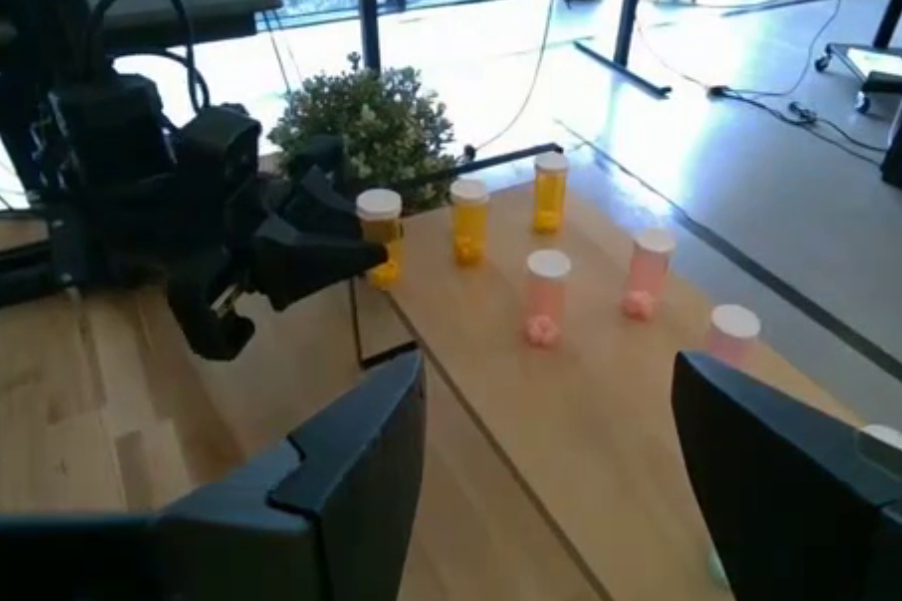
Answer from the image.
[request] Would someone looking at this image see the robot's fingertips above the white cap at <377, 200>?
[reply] no
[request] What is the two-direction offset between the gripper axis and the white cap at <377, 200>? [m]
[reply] left 0.094, down 0.056
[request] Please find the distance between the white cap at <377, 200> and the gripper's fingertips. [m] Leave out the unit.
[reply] 0.351
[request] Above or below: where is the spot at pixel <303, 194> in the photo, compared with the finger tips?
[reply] above
